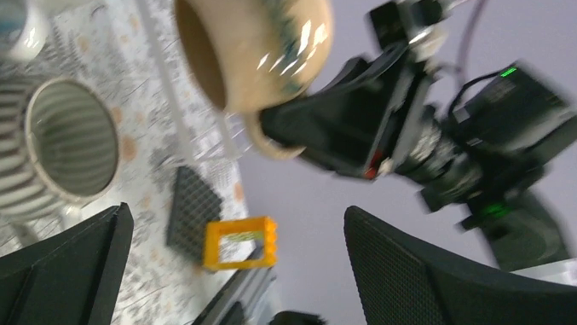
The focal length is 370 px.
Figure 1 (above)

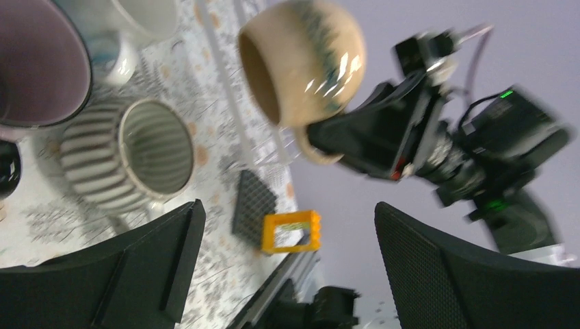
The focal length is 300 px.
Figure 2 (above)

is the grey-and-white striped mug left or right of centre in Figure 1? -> left
